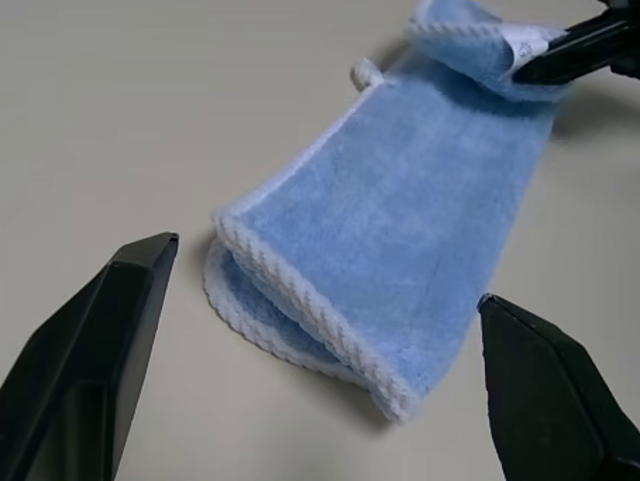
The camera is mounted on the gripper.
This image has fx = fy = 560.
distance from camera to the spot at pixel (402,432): 8 inches
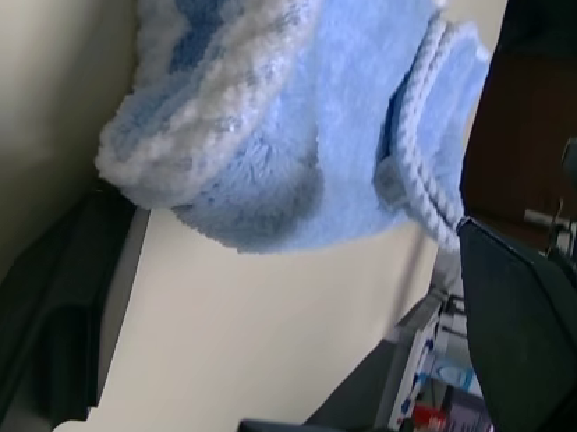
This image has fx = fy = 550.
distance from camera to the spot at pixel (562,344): 3 inches
